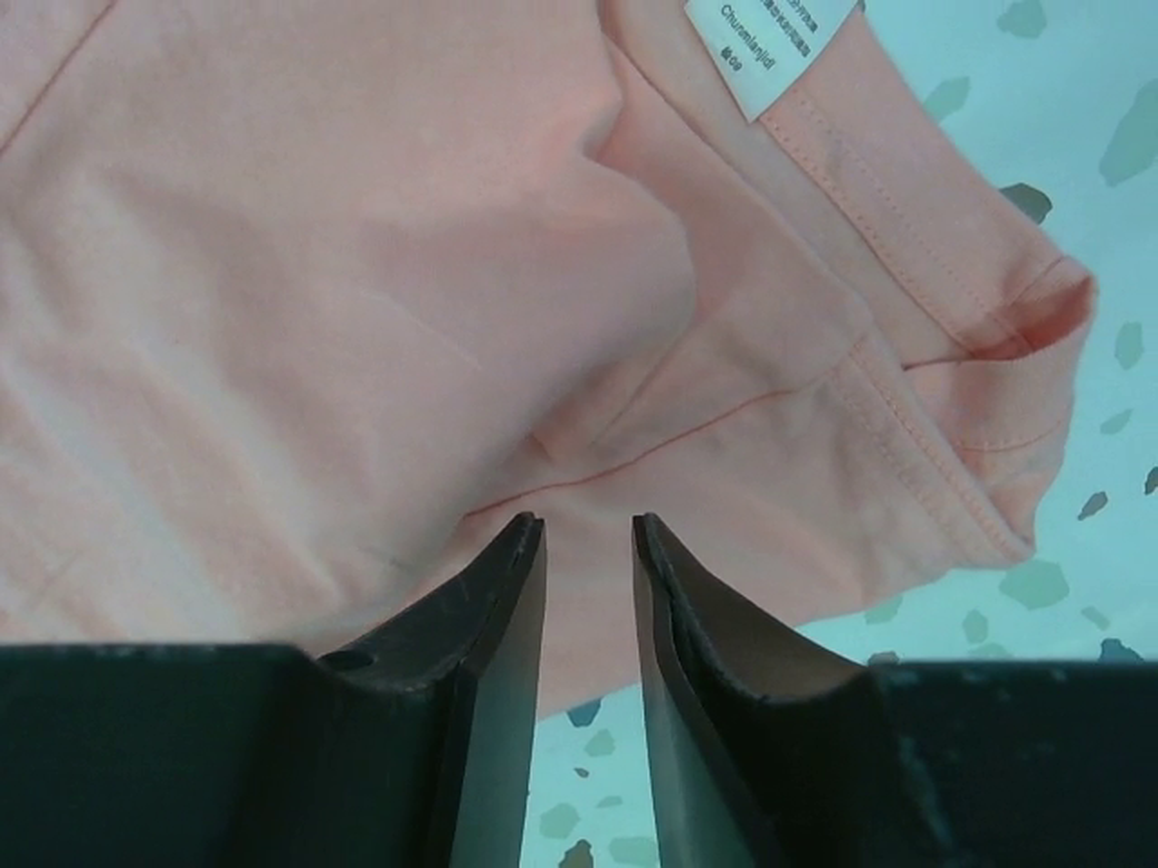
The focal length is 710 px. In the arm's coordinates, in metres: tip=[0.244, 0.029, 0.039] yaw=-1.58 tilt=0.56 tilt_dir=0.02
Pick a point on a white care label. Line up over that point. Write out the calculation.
White care label: pixel (762, 44)
Spot straight below the gripper: (590, 477)
Error right in the picture: about 0.034 m
Error up in the picture: about 0.094 m
Picture right, in the arm's axes = (cos(yaw), sin(yaw)) = (cos(-1.58), sin(-1.58)) = (-0.009, -1.000)
Picture up, in the arm's axes = (-sin(yaw), cos(yaw)) = (1.000, -0.009)
Move = error right * picture right + error up * picture up = 0.034 * (-0.009, -1.000) + 0.094 * (1.000, -0.009) = (0.094, -0.035) m
New position = tip + move = (0.244, 0.029) + (0.094, -0.035) = (0.338, -0.006) m
Distance to move = sqrt(0.094^2 + (-0.035)^2) = 0.100 m
Lined up before moving (within 0.02 m)? 0.100 >= 0.02, so no
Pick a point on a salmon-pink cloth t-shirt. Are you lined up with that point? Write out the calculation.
Salmon-pink cloth t-shirt: pixel (375, 279)
Spot straight below the gripper: (590, 477)
Error right in the picture: about -0.045 m
Error up in the picture: about 0.050 m
Picture right, in the arm's axes = (cos(yaw), sin(yaw)) = (cos(-1.58), sin(-1.58)) = (-0.009, -1.000)
Picture up, in the arm's axes = (-sin(yaw), cos(yaw)) = (1.000, -0.009)
Move = error right * picture right + error up * picture up = -0.045 * (-0.009, -1.000) + 0.050 * (1.000, -0.009) = (0.050, 0.045) m
New position = tip + move = (0.244, 0.029) + (0.050, 0.045) = (0.294, 0.074) m
Distance to move = sqrt(0.050^2 + 0.045^2) = 0.067 m
Lined up (within 0.02 m)? 0.067 >= 0.02, so no
